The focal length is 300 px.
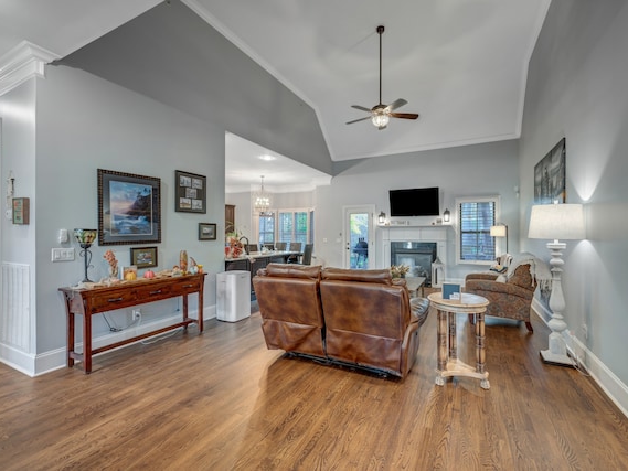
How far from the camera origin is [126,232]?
3.62 metres

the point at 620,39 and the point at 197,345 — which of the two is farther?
the point at 197,345

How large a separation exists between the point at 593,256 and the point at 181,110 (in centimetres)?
504

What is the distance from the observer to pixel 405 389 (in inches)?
97.2

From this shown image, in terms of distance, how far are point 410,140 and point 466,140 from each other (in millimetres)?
1292

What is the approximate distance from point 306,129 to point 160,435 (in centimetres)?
621

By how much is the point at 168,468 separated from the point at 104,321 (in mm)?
2351

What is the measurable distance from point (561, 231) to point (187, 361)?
12.7 ft

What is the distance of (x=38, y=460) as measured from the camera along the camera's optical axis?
1820 mm

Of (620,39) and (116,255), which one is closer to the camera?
(620,39)

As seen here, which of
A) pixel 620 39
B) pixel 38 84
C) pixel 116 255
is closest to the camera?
pixel 620 39

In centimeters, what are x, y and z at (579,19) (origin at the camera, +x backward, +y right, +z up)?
(-289, 270, 219)

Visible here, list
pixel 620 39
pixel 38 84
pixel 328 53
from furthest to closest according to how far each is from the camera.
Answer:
pixel 328 53 > pixel 38 84 > pixel 620 39

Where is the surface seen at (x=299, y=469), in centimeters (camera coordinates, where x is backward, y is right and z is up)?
(-167, -7, -129)

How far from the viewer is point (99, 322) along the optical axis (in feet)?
11.3

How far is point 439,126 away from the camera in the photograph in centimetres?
673

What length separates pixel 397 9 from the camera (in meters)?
3.96

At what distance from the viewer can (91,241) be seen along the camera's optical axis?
3.14 meters

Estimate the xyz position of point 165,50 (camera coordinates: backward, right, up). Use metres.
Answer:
(-3.88, -1.86, 2.33)

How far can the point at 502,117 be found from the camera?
20.3ft

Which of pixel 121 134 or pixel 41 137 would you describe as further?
pixel 121 134

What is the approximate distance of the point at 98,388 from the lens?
265 centimetres

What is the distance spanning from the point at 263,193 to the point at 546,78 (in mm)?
7492
